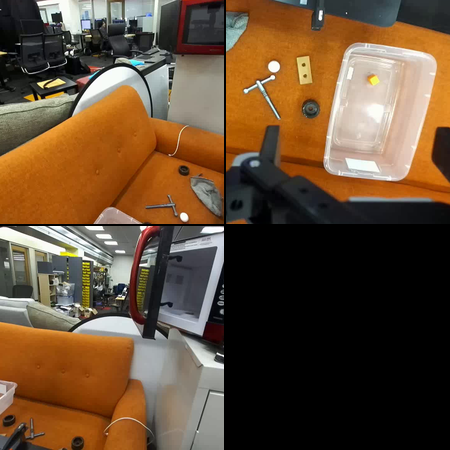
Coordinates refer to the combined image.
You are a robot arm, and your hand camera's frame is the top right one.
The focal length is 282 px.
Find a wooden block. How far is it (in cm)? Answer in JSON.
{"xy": [304, 70], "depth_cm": 89.7}
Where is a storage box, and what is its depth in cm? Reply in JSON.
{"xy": [417, 105], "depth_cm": 86.2}
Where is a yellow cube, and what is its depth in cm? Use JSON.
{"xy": [373, 79], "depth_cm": 90.2}
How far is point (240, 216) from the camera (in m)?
0.115
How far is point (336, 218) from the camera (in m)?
0.079
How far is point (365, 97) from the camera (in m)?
0.948
